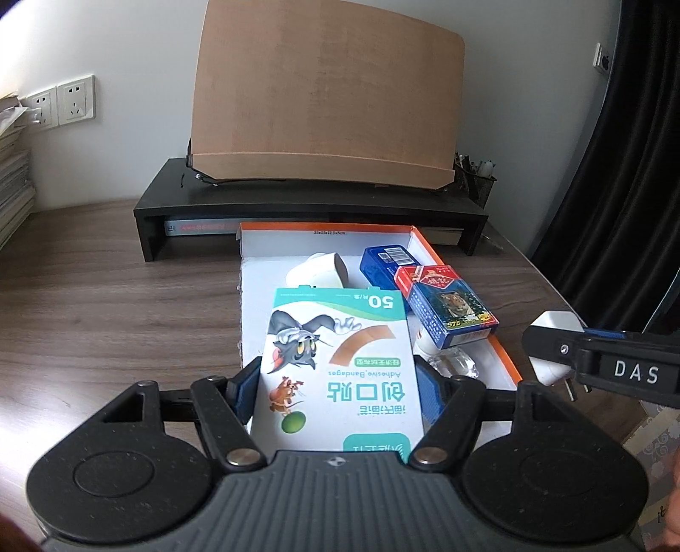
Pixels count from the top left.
the blue box at 384,263 vs the tiger-print card box at 446,306 closest	the tiger-print card box
closer to viewer the black desk riser at 310,204 vs point 225,371	point 225,371
the tilted wooden board at 322,93 ↔ the black desk riser at 310,204 distance	161mm
point 204,350 / the blue box at 384,263 distance	217mm
point 204,350 vs the tilted wooden board at 322,93 nearer	point 204,350
distance from camera to point 261,299	335mm
depth at point 508,265	489mm
